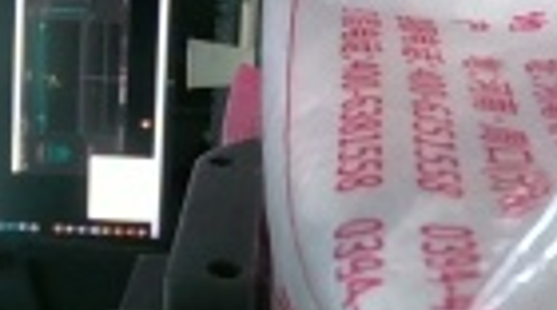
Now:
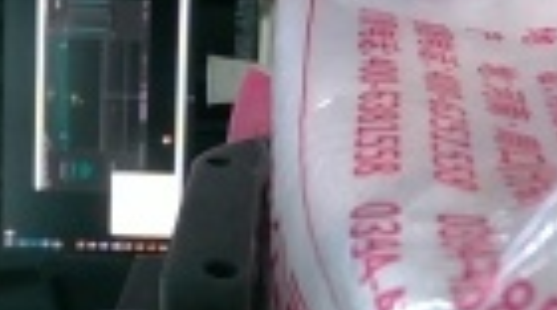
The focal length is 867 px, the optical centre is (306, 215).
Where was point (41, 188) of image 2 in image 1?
[18, 171]
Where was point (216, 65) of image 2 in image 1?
[197, 49]
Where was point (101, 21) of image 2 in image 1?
[80, 2]
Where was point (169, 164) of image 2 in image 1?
[148, 148]
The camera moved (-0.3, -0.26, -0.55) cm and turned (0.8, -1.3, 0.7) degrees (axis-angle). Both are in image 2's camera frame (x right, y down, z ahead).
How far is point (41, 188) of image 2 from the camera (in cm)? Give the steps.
Same point in image 1: (18, 171)
Lens distortion: small
Corrected for the turn = (18, 171) rotated by (-0.8, 1.3, -0.7) degrees = (39, 187)
Parallax in x = 39 - 41 = -2 px, too small to triangulate
Estimated depth ≈ 196.5 cm
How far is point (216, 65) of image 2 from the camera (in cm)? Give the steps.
Same point in image 1: (197, 49)
Lens distortion: small
Corrected for the turn = (197, 49) rotated by (-0.8, 1.3, -0.7) degrees = (215, 63)
Parallax in y = 63 - 65 = -2 px, too small to triangulate
Estimated depth ≈ 147.8 cm
